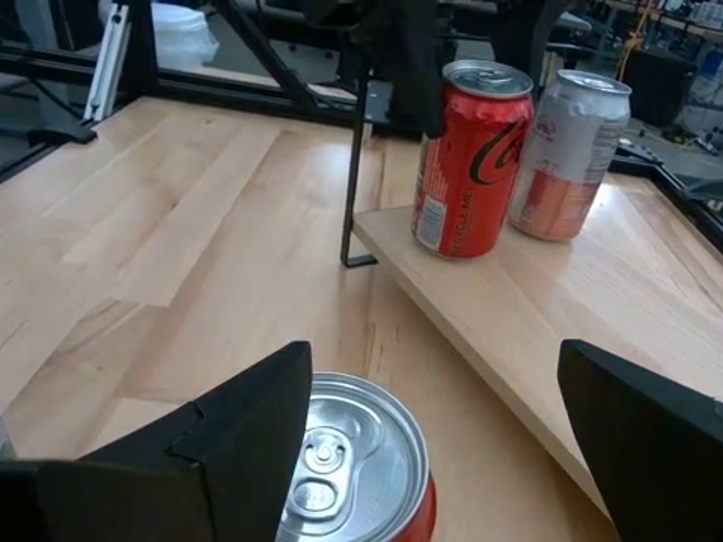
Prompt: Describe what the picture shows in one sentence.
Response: A black gripper is positioned around a drink can on a wooden surface, with two more cans standing on a raised wooden board and a cluttered workspace behind them.

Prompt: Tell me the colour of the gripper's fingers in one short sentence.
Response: The gripper's fingers are black.

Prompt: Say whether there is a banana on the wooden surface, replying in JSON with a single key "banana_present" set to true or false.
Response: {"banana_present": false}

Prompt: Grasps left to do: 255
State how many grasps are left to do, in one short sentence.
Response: There are 255 grasps left to do.

Prompt: Let me know how far beyond the shelf at (550, 303) the point at (338, 190) sits along the viewing direction.
Response: Approx. 19.4 centimetres.

